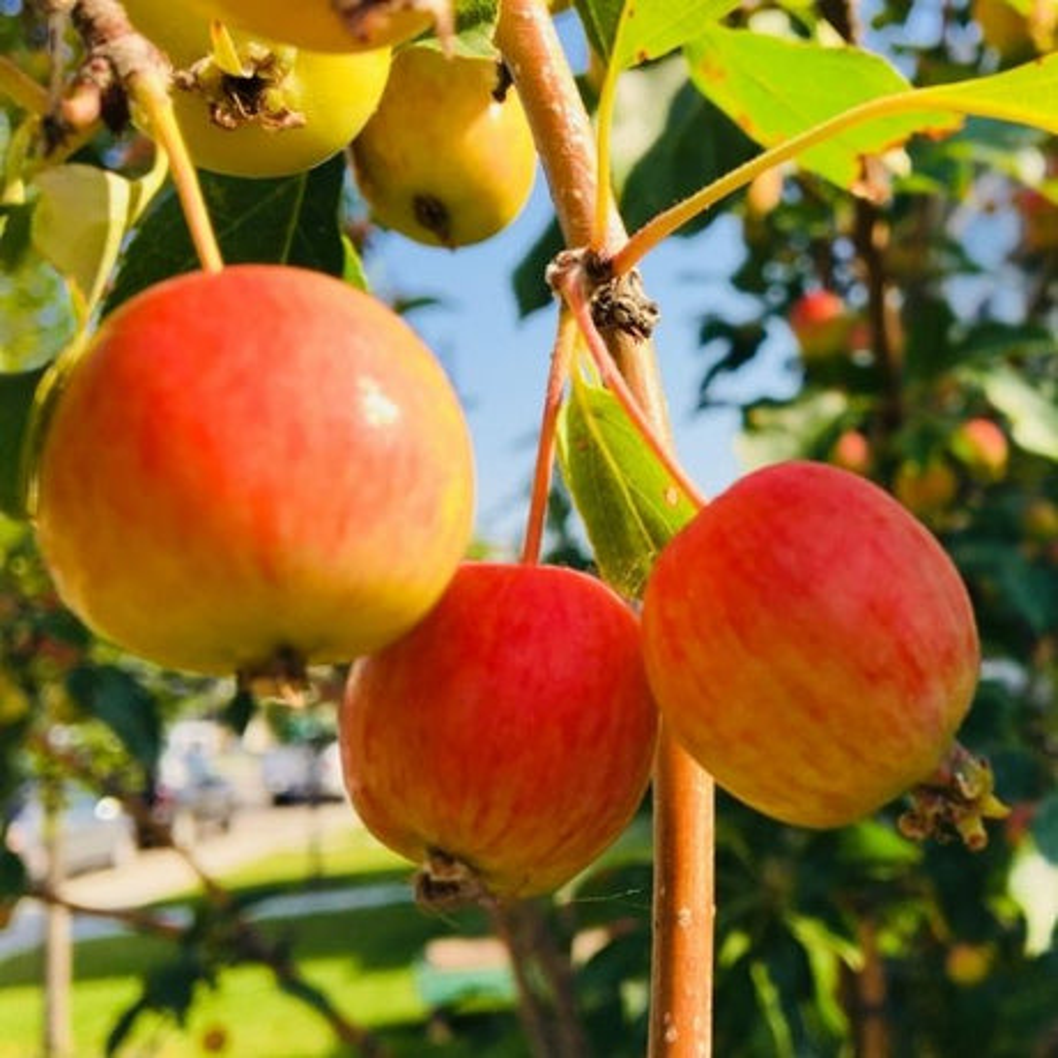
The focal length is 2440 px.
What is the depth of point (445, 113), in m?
0.281
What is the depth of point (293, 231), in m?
0.291
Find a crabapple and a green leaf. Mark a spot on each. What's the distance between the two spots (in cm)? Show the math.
Crabapple: at (808, 642), depth ≈ 21.7 cm
Green leaf: at (806, 95), depth ≈ 31.9 cm
Gap in the image plane ≈ 6.8 cm
Depth gap = 31.9 − 21.7 = 10.2 cm
Total distance = √(gap in the image plane² + depth gap²) = √(6.8² + 10.2²) = 12.3 cm
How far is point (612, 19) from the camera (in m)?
0.265
